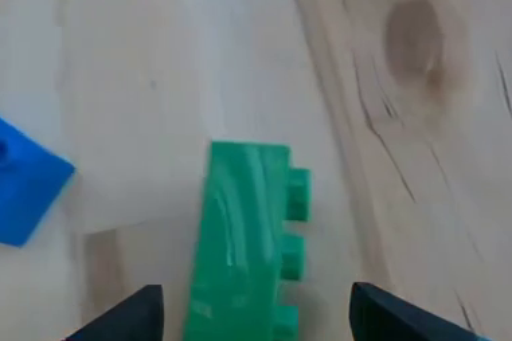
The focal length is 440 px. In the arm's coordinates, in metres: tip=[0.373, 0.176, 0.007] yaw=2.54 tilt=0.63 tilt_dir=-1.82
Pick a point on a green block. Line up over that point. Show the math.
Green block: pixel (245, 286)
Spot straight below the gripper: (263, 300)
Offset right in the image ≈ -0.002 m
Offset up in the image ≈ 0.002 m
Image right, in the arm's axes = (cos(yaw), sin(yaw)) = (cos(2.54), sin(2.54)) = (-0.824, 0.566)
Image up, in the arm's axes = (-sin(yaw), cos(yaw)) = (-0.566, -0.824)
Move = offset right × image right + offset up × image up = -0.002 × (-0.824, 0.566) + 0.002 × (-0.566, -0.824) = (0.001, -0.003) m
Goal = tip + move = (0.373, 0.176) + (0.001, -0.003) = (0.374, 0.173) m
Distance to move = √(0.001² + (-0.003)²) = 0.003 m
Lined up to begin with (within 0.02 m)? 0.003 < 0.02, so yes
